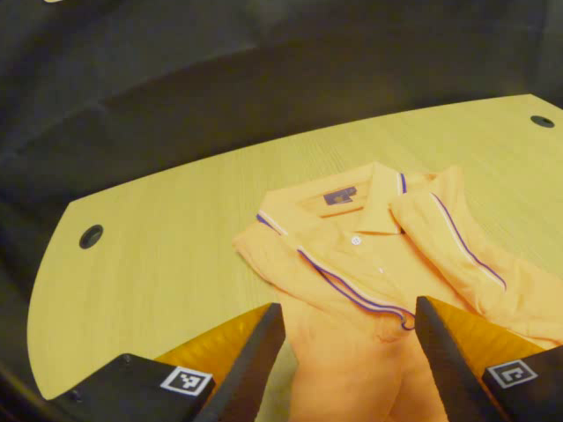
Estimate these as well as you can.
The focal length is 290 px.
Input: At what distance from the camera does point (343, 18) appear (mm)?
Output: 363
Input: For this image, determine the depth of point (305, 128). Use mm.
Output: 511
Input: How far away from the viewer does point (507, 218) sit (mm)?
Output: 244
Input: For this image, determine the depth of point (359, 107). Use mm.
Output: 490
